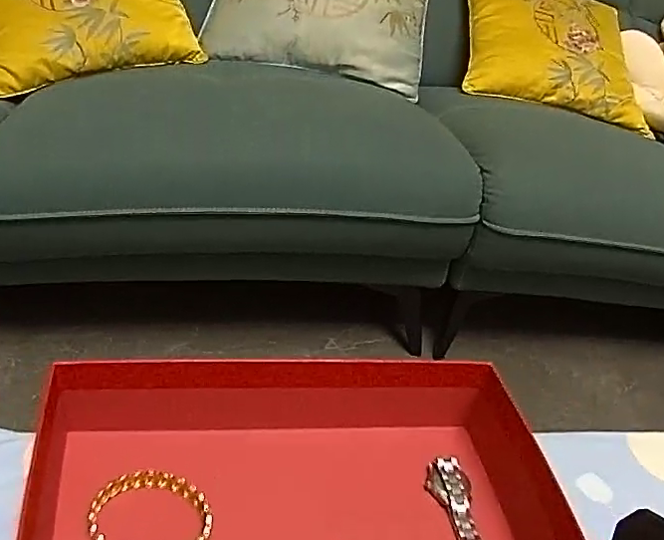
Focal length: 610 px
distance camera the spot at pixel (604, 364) I'd estimate 115.2 cm.
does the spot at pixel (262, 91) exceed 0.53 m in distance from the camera Yes
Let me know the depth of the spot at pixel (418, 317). Depth: 104.7 cm.
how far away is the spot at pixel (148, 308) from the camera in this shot Approximately 107.0 cm.
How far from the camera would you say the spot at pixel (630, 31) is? It's roughly 133.9 cm from the lens.
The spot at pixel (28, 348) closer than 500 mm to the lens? No
